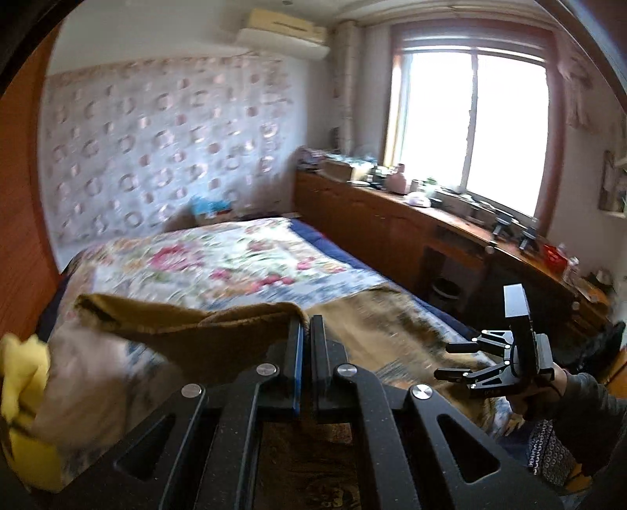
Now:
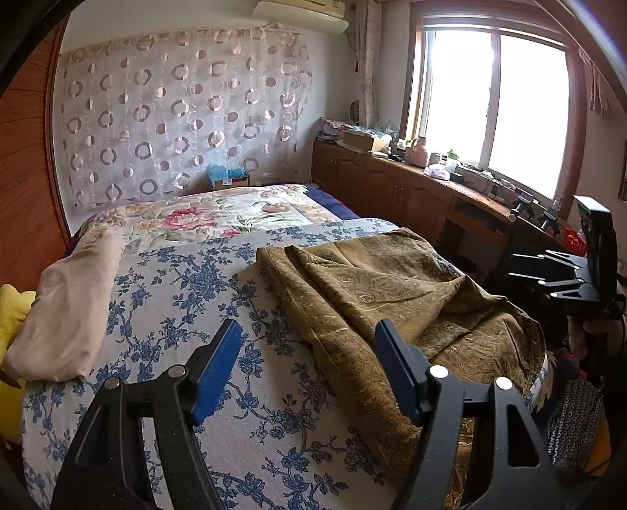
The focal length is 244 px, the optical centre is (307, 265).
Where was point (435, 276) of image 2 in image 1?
[411, 332]
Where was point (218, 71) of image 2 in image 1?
[200, 101]
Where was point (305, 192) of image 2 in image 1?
[288, 227]
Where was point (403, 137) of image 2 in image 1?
[382, 164]
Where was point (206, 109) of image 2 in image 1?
[189, 140]
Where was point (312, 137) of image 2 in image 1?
[292, 166]
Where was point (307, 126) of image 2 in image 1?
[288, 155]
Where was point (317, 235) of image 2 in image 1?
[307, 295]
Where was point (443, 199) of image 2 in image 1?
[423, 227]
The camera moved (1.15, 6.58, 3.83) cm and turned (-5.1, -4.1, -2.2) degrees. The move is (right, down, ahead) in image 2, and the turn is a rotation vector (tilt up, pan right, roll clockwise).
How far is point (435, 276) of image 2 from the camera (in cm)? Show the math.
Same point in image 1: (411, 332)
Lens distortion: too large to triangulate
Depth ~ 29.6 cm
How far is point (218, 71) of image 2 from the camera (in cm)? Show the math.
Same point in image 1: (200, 101)
Lens distortion: too large to triangulate
Depth ~ 130.7 cm
